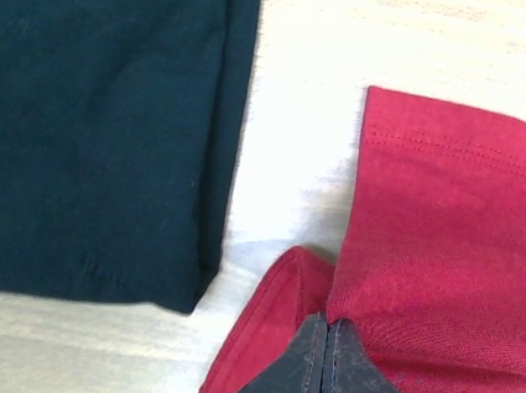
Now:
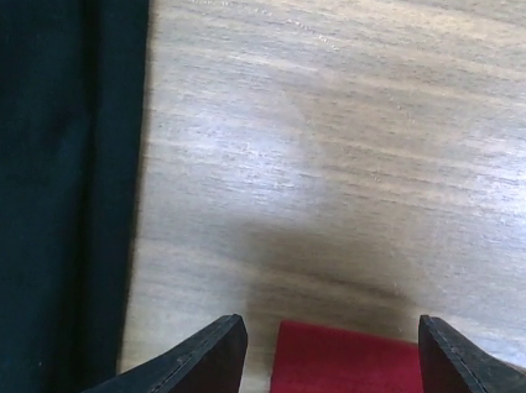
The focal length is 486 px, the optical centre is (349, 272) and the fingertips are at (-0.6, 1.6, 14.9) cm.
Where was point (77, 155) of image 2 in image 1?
[217, 54]
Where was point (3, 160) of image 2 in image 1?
[169, 56]
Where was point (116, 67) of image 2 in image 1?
[245, 1]
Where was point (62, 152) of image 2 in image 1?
[207, 53]
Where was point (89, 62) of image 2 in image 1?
out of view
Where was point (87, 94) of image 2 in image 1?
[226, 15]
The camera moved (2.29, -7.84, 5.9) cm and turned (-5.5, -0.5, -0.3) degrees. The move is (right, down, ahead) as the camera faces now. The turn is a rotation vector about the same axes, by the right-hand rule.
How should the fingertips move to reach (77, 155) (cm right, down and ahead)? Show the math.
Same point in image 1: (217, 54)
Lens distortion: small
With the camera's turn undone = (217, 54) rotated by (5.5, 0.5, 0.3) degrees = (216, -5)
Parallax in y = -5 - 155 = -160 px
Pixels from centre = -5 - 272 = -277 px
Depth = (focal length * move down - pixels from centre * move ahead) / parallax = (486 * (-7.84) - (-277) * 5.9) / (-160) = (-3810.24 - (-1634.3)) / (-160) = -2175.94 / (-160) = 13.6 cm
Right of the camera = (x - centre x) * depth / focal length = (77 - 349) * 13.6 / 486 = -7.6 cm
Down from the camera = (y - centre y) * depth / focal length = (155 - 272) * 13.6 / 486 = -3.3 cm
From the fingertips = (right, down, depth) - fingertips = (-7.6, -3.3, 13.6) - (-0.6, 1.6, 14.9) = (-7.0, -4.9, -1.3) cm
Between the fingers? no
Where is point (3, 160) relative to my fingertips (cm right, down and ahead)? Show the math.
Same point in image 1: (169, 56)
Lens distortion: small
With the camera's turn undone = (169, 56) rotated by (5.5, 0.5, 0.3) degrees = (166, -3)
Parallax in x = 166 - 3 = 163 px
Pixels from centre = 166 - 349 = -183 px
Depth = (focal length * move right - pixels from centre * move ahead) / parallax = (486 * 2.29 - (-183) * 5.9) / 163 = (1112.94 - (-1079.7)) / 163 = 2192.64 / 163 = 13.5 cm
Right of the camera ~ -9.8 cm
Down from the camera ~ -3.2 cm
From the fingertips = (right, down, depth) - fingertips = (-9.8, -3.2, 13.5) - (-0.6, 1.6, 14.9) = (-9.2, -4.8, -1.4) cm
Between the fingers? no
